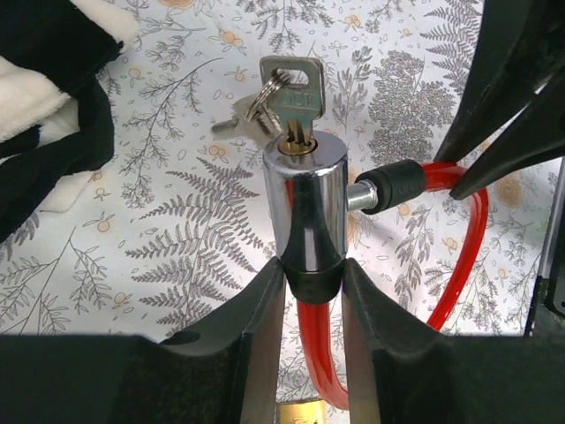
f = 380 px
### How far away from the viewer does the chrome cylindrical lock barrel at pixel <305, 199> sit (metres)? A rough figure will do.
0.11 m

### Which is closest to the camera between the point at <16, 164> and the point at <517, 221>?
the point at <16, 164>

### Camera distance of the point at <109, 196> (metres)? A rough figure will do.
0.31 m

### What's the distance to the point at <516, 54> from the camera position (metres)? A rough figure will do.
0.11 m

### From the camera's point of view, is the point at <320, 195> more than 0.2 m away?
no

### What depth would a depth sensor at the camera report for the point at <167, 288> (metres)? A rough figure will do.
0.30 m

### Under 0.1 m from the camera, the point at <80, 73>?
no

